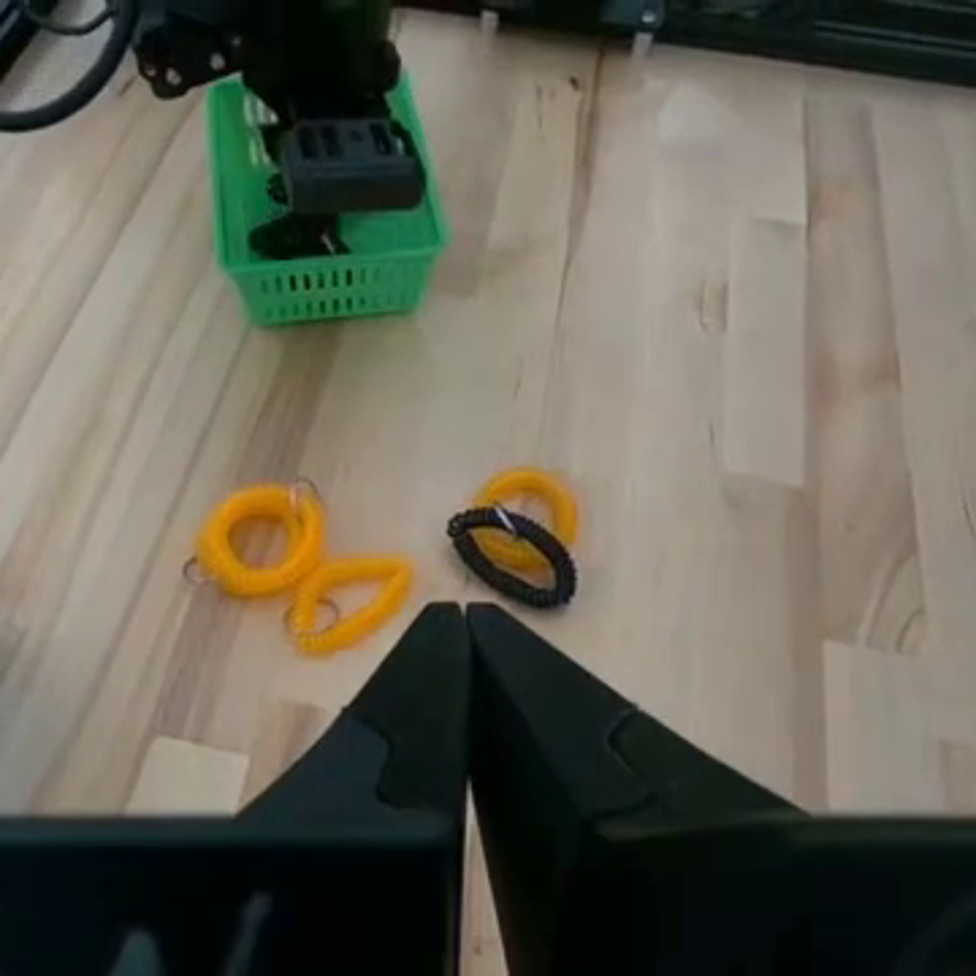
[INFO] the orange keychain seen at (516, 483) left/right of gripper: right
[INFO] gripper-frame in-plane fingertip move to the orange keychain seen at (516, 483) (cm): right by 5.1; down by 8.3
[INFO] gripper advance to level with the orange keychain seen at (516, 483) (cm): 30.3
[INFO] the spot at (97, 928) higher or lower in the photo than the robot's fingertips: lower
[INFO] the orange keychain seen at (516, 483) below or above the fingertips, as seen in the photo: above
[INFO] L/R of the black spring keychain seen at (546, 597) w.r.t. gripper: right
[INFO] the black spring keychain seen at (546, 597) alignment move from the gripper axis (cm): right by 5.9; down by 11.9
